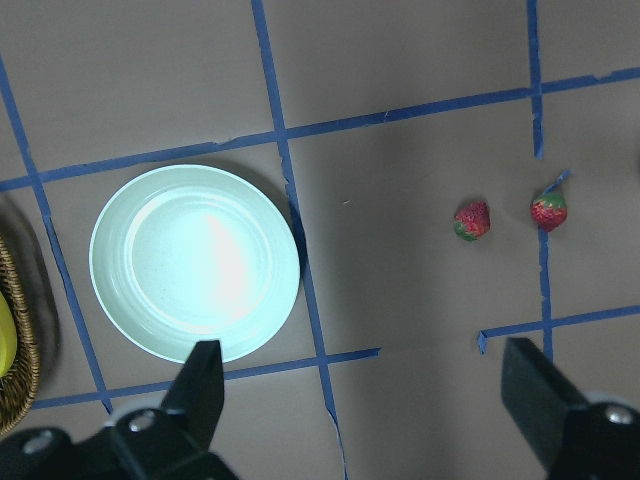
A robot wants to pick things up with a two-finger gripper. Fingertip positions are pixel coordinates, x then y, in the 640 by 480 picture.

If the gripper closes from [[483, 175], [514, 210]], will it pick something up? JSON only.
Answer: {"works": false, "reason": "misses"}

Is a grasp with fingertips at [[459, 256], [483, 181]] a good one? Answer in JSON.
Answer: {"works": true}

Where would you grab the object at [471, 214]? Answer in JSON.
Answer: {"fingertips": [[454, 200], [485, 236]]}

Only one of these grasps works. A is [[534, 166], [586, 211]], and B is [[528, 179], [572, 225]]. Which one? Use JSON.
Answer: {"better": "B", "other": "slips"}

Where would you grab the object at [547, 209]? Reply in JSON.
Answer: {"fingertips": [[529, 235], [558, 182]]}

